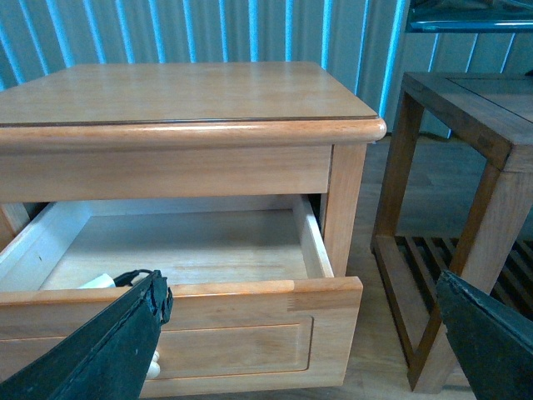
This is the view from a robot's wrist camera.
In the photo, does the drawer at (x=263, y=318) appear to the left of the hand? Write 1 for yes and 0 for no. 1
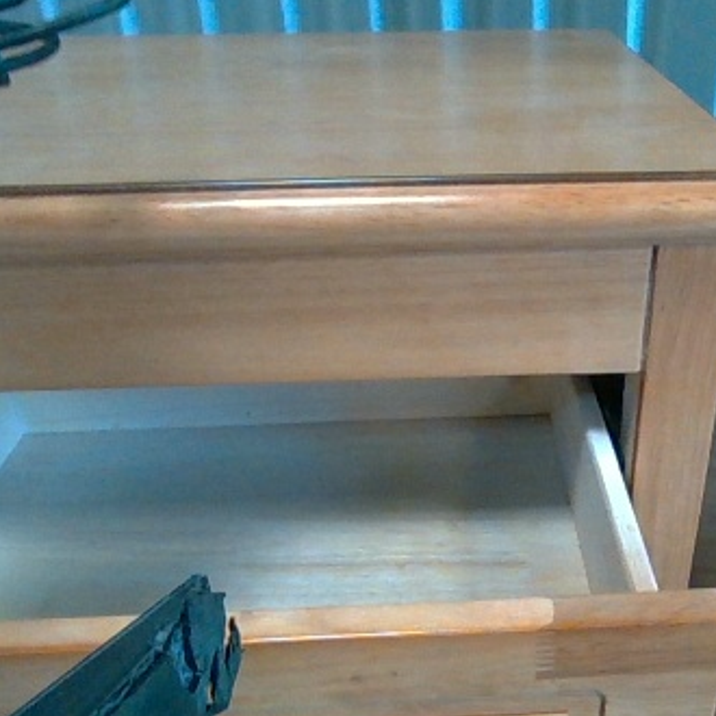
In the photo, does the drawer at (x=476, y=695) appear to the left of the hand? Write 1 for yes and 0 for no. 1
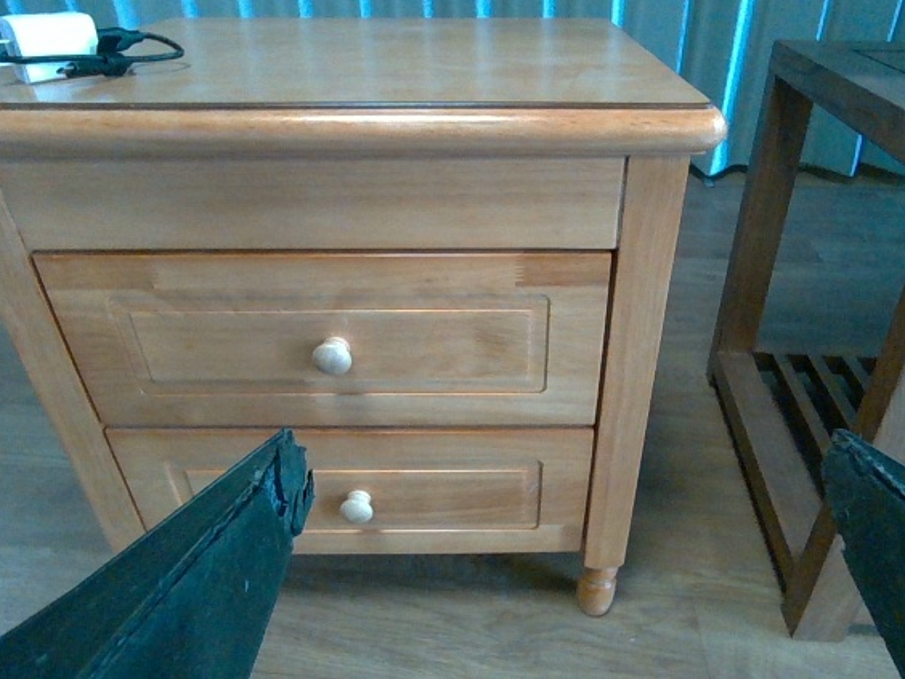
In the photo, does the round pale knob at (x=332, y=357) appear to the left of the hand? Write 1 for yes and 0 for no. 1
